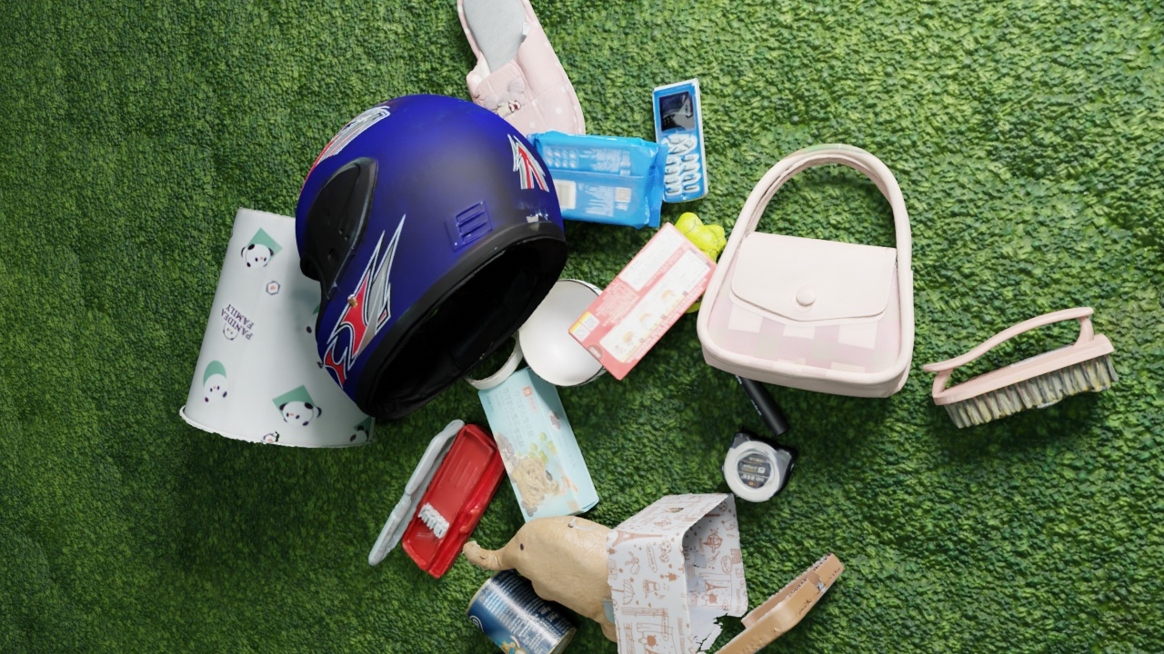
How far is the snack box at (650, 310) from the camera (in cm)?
84.7
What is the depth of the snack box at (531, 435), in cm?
95.7
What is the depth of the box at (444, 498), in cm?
100.0
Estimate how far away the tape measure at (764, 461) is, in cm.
85.2
